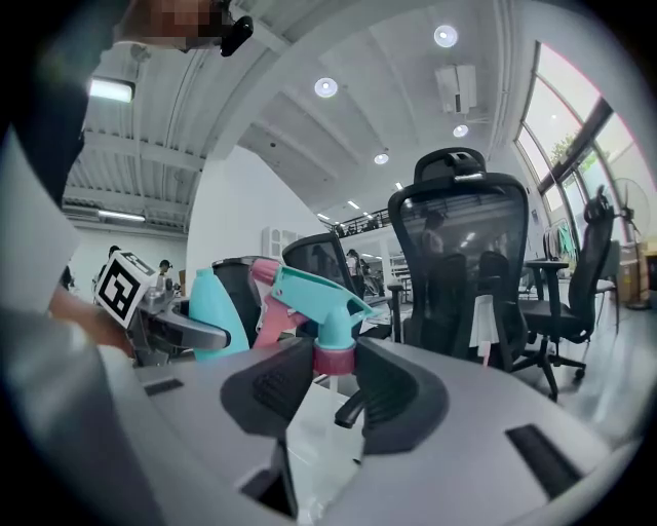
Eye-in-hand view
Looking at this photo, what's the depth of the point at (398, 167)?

4.86 metres

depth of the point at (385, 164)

4.93 metres

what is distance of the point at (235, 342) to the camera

0.16 metres

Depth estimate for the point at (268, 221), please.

2.88 metres

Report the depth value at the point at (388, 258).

5.43 metres

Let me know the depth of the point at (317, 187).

5.94 metres

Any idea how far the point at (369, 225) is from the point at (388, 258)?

1.54 metres

